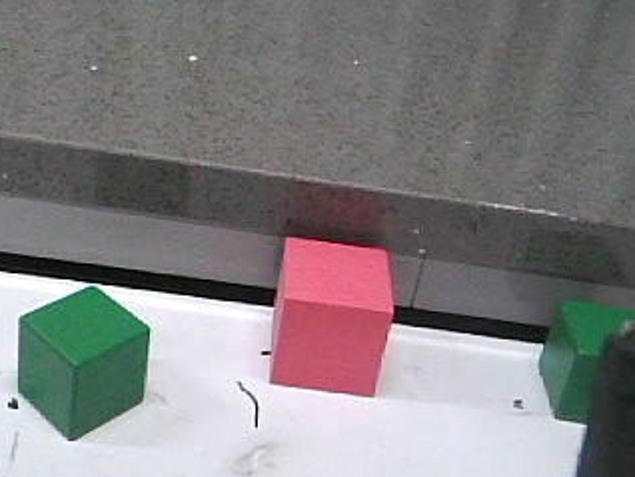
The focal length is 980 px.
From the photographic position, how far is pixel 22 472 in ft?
1.548

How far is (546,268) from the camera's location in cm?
59.5

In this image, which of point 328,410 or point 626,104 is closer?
point 328,410

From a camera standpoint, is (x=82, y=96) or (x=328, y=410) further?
(x=82, y=96)

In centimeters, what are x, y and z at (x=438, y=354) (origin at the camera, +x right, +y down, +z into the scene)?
(7.2, 6.9, 60.2)

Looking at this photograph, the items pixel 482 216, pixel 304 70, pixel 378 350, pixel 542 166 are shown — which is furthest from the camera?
pixel 304 70

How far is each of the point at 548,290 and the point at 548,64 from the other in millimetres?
250

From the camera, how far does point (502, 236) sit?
0.582m

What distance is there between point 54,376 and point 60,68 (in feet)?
0.789

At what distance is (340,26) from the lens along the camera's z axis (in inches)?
30.90

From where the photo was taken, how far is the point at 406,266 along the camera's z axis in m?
0.598

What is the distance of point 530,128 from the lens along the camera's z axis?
67.2 cm

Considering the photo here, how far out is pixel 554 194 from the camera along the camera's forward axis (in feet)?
1.950

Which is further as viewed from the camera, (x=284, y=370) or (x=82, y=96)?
(x=82, y=96)

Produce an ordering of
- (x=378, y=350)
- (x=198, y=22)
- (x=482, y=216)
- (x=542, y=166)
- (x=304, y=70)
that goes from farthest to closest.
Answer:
(x=198, y=22) → (x=304, y=70) → (x=542, y=166) → (x=482, y=216) → (x=378, y=350)

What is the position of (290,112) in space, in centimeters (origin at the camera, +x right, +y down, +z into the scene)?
(-1.7, -8.2, 63.3)

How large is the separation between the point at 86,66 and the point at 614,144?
35.8 centimetres

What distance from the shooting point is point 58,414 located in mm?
492

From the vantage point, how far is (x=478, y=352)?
24.04 inches

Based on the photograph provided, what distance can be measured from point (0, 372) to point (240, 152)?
182 mm

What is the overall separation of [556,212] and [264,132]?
179mm

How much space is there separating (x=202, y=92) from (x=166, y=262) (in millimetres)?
118

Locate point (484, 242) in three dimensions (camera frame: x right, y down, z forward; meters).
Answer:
(0.098, 0.002, 0.585)
